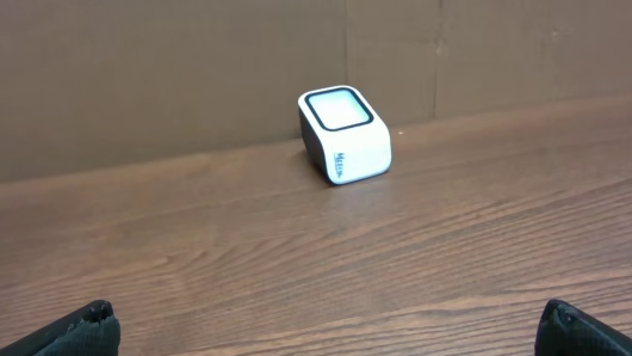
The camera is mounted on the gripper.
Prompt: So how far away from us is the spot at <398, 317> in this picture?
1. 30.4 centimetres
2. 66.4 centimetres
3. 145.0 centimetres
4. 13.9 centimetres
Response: 1

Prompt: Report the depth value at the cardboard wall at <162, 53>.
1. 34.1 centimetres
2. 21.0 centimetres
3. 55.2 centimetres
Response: 3

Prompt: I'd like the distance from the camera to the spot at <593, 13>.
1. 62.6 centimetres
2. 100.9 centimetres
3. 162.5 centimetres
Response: 1

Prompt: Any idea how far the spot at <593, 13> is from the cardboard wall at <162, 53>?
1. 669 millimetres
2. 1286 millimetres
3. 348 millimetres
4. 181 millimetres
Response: 1

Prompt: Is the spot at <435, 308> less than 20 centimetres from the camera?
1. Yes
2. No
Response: 2

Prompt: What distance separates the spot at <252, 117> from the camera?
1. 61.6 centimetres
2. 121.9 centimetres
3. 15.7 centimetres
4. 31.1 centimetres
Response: 1

